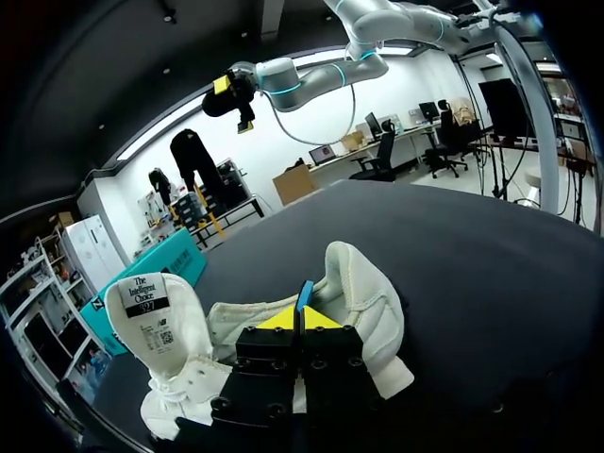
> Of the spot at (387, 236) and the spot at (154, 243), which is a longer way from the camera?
spot at (154, 243)
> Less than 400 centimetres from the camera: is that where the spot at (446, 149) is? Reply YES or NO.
YES
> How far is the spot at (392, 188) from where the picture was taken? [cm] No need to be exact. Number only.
54
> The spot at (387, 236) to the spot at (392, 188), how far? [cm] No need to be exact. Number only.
28
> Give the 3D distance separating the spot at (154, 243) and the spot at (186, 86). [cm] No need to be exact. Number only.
267
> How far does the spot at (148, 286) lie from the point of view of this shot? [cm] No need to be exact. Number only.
10
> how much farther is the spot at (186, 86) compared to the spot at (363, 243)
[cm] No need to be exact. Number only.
177
